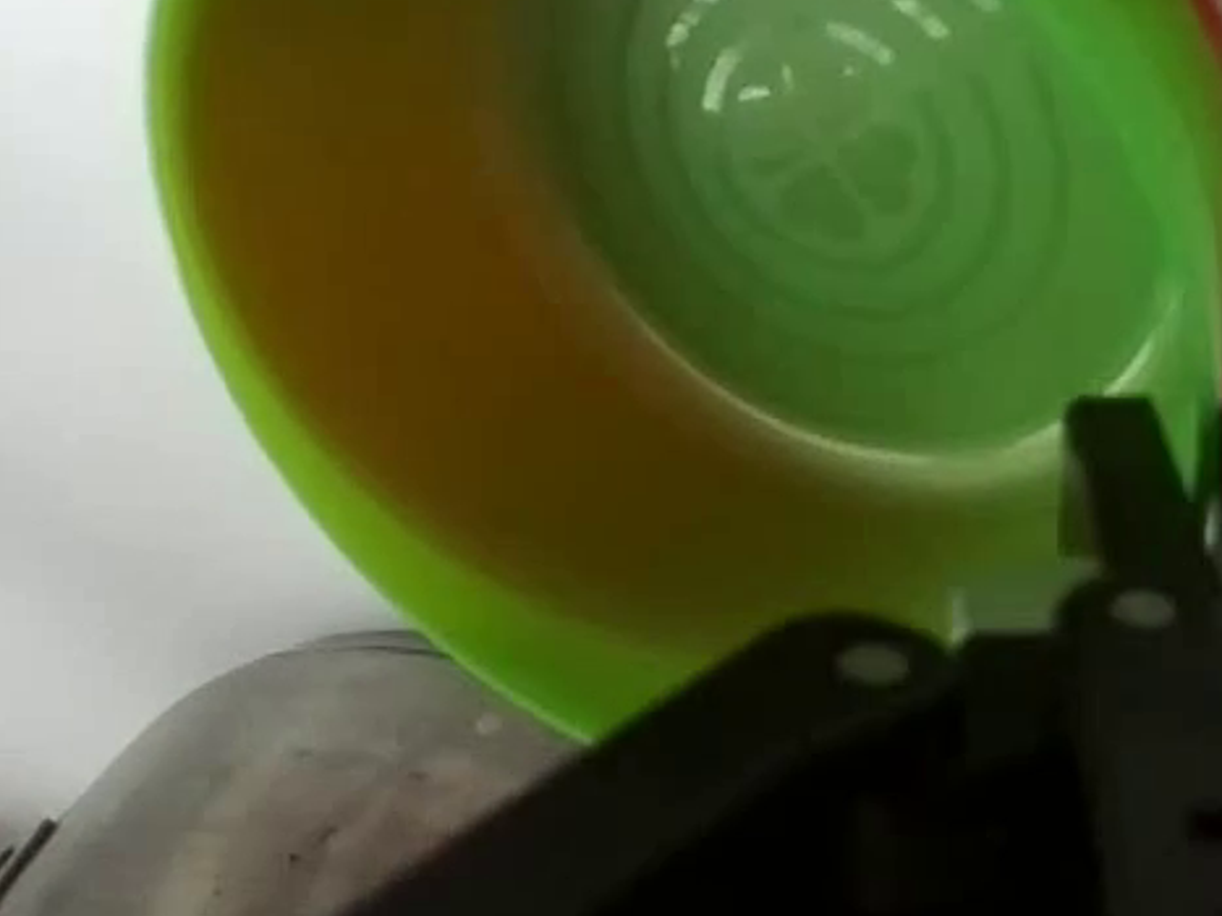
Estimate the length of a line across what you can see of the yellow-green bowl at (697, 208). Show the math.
True span ≈ 11.8 cm
Edge pixels: (188, 300), (1221, 18)
Span in pixels = √((1221 − 188)² + (300 − 18)²) = 1071 px
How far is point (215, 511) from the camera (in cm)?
30.6
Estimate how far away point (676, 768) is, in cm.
11.0
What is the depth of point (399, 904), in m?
0.10
